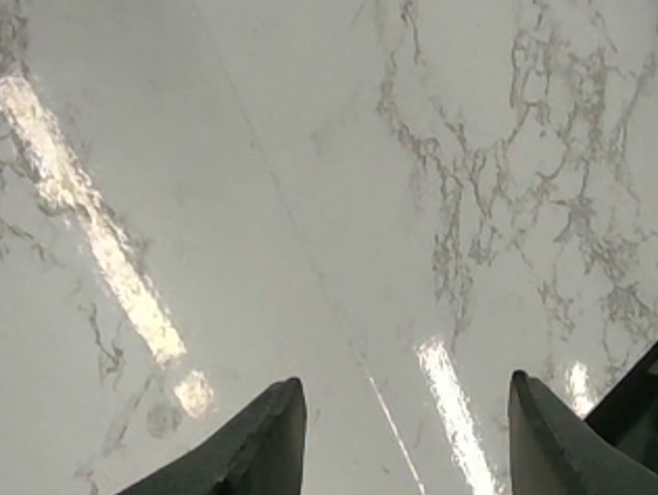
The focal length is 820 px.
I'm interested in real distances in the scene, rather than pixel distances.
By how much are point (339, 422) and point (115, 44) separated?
172 millimetres

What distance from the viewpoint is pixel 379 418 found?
356mm

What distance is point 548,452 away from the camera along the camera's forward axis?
0.10 meters

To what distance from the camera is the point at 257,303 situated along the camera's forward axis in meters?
0.31

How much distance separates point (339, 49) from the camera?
312mm

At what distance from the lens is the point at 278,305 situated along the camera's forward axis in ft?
1.03

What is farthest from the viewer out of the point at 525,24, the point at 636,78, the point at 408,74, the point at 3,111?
the point at 636,78

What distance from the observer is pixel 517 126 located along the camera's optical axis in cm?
37.6

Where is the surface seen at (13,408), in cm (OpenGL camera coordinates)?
(-9.8, -5.1, -26.3)

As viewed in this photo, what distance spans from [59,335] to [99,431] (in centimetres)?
3.7

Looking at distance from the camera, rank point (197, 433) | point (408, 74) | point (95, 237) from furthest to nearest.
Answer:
point (408, 74)
point (197, 433)
point (95, 237)

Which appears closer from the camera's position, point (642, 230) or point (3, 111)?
point (3, 111)

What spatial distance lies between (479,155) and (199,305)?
0.15 m

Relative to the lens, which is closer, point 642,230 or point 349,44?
point 349,44

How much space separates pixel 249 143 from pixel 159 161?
0.112 feet

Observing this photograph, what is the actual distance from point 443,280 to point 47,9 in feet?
0.64

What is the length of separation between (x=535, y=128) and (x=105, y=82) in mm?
205

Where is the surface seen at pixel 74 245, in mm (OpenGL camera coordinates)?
(-79, 0, -266)

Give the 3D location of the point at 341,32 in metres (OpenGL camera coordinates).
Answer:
(0.005, 0.080, -0.311)

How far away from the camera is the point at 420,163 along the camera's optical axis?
1.133 feet

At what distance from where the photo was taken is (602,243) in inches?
16.96

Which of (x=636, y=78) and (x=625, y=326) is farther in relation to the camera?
(x=625, y=326)

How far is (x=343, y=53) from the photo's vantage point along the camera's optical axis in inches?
12.33
